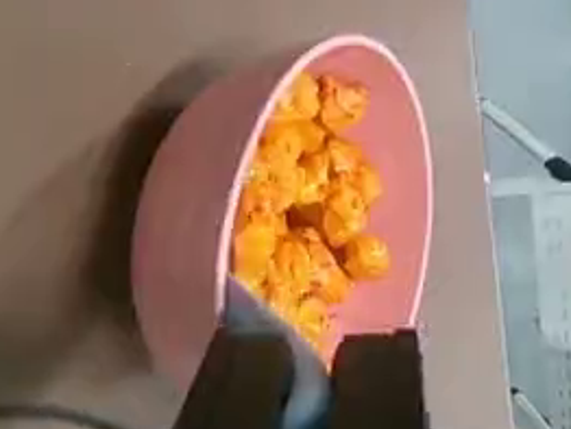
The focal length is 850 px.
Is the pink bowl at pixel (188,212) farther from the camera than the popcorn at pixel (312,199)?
Nope
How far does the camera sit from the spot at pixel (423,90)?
Approx. 47.0cm
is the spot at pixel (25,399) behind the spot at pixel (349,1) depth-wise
Nope
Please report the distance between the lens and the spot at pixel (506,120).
Approx. 274.5cm
